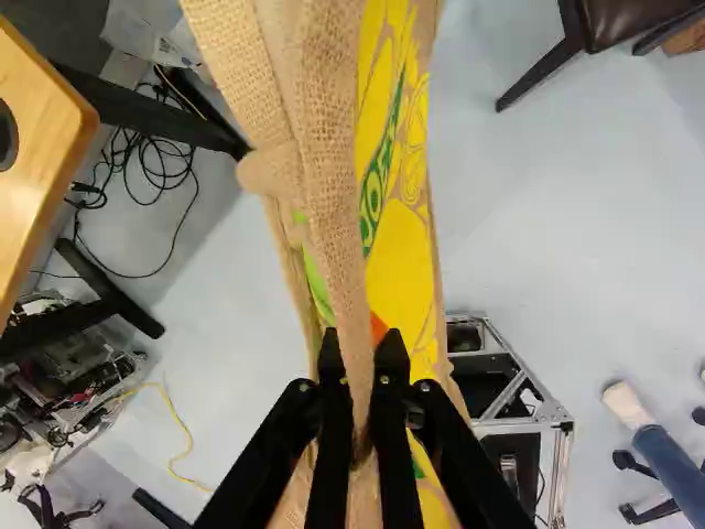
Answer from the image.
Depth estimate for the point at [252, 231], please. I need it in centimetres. 104.6 cm
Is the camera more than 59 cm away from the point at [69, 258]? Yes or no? Yes
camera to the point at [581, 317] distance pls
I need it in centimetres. 101.9 cm
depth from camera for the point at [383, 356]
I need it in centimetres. 14.0 cm
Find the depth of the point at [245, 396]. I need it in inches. 50.2 in
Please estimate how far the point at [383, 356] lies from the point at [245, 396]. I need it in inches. 54.5 in
